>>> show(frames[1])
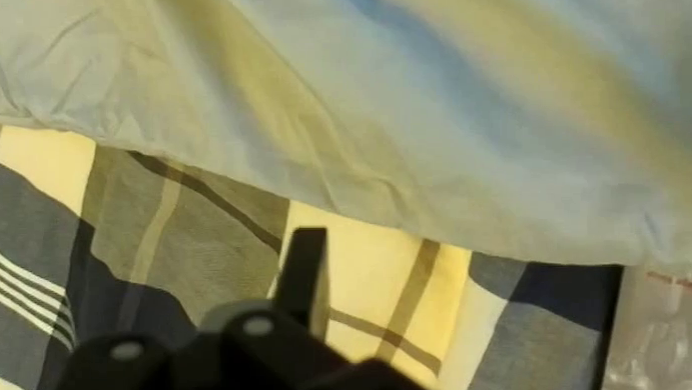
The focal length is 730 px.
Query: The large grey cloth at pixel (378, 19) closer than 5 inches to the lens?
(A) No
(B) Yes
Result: (A) No
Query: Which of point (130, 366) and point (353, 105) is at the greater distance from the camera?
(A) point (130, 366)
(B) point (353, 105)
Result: (B) point (353, 105)
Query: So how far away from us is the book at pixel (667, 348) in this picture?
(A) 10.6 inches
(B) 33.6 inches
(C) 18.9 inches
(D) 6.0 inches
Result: (A) 10.6 inches
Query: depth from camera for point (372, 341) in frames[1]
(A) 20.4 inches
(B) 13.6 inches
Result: (B) 13.6 inches
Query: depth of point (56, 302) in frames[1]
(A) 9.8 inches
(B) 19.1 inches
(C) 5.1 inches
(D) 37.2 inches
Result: (B) 19.1 inches
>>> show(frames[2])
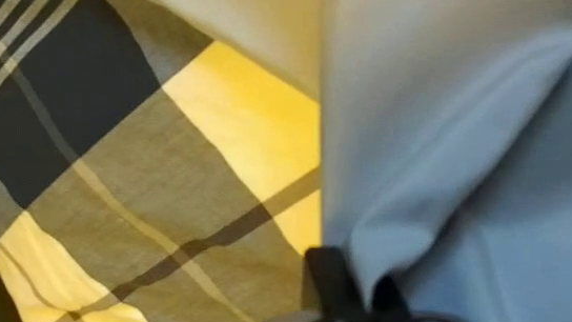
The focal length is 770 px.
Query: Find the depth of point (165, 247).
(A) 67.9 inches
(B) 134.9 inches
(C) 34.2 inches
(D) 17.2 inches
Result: (D) 17.2 inches
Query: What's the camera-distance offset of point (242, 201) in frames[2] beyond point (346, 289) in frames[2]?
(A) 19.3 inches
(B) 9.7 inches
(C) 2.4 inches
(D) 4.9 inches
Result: (B) 9.7 inches
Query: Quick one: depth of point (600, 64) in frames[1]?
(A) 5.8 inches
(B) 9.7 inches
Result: (B) 9.7 inches
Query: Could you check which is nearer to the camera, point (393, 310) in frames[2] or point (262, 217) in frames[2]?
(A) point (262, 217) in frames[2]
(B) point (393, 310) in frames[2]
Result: (B) point (393, 310) in frames[2]
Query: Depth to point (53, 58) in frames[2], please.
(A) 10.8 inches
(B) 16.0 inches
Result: (B) 16.0 inches
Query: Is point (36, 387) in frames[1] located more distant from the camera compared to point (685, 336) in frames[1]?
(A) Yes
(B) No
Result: (A) Yes
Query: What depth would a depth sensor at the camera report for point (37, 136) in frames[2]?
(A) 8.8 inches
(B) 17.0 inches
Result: (B) 17.0 inches
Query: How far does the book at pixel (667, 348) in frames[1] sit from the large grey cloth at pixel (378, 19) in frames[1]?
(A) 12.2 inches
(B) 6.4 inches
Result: (B) 6.4 inches
